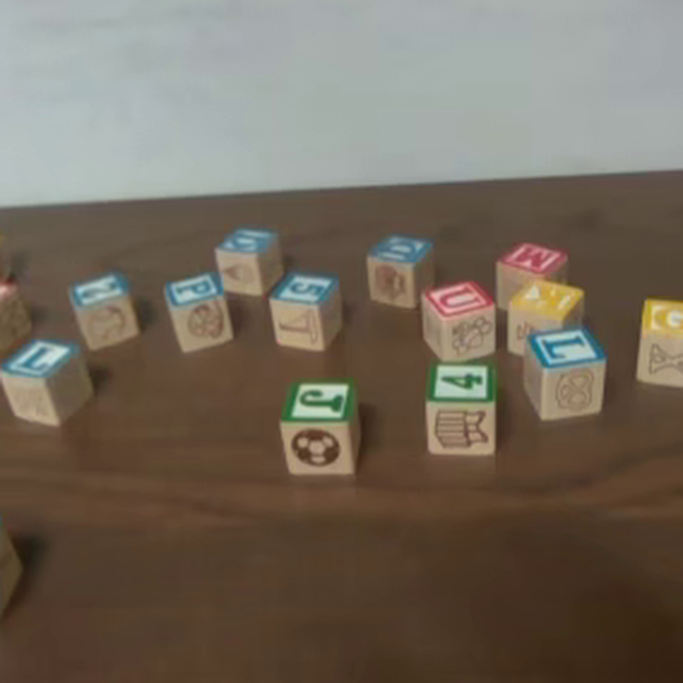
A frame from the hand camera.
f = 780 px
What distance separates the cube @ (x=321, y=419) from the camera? 33.6 cm
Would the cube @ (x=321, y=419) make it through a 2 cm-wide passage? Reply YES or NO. NO
